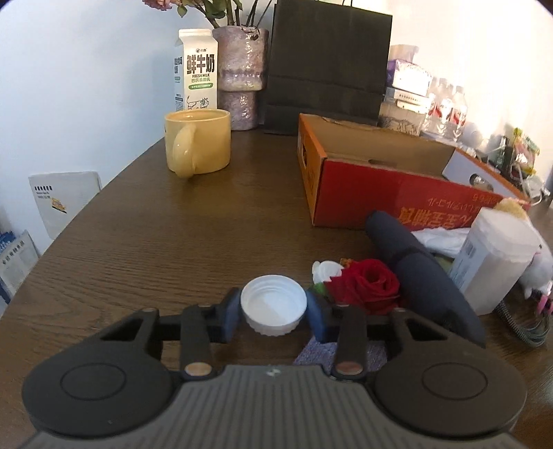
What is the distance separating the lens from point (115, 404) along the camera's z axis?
3.9 centimetres

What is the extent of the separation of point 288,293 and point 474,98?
0.882m

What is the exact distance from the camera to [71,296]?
0.510 feet

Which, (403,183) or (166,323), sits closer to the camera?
(166,323)

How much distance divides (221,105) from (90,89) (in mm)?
468

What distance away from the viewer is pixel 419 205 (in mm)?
239

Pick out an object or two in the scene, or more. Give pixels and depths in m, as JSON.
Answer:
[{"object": "purple cloth bag", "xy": [318, 352], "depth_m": 0.141}, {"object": "wooden table", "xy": [172, 234], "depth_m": 0.233}, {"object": "white bottle cap", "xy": [273, 304], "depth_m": 0.134}, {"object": "yellow mug", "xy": [197, 141], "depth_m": 0.309}, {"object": "dark rolled pouch", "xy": [421, 276], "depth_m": 0.133}]

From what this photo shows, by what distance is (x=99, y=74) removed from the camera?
0.527 metres

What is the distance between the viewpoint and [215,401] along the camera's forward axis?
0.154 feet

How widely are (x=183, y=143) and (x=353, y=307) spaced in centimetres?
26.1

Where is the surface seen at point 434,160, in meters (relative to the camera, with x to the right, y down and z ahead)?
(0.326, -0.143, 0.438)

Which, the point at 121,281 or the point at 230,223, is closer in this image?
the point at 121,281

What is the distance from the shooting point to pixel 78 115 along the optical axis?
59.2 centimetres

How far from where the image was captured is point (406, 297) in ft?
0.452

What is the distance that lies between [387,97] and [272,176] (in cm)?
36.0

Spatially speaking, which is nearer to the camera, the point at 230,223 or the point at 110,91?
the point at 230,223

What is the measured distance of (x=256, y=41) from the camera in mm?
436

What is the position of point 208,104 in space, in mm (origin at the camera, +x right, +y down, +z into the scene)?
(-137, -260, 475)
